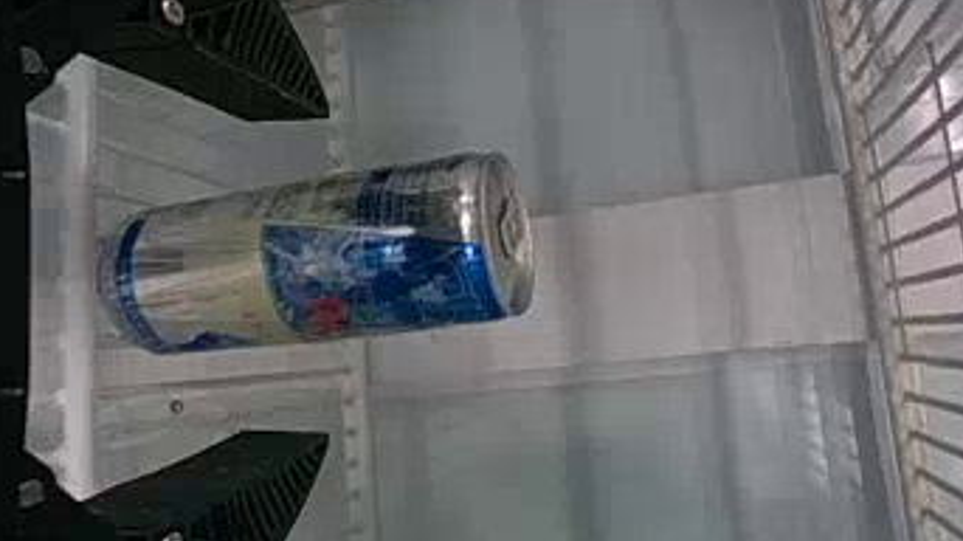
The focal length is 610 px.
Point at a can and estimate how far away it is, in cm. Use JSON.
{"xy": [381, 252], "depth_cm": 17.2}
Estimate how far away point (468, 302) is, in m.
0.174
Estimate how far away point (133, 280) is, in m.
0.191
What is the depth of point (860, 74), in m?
0.288
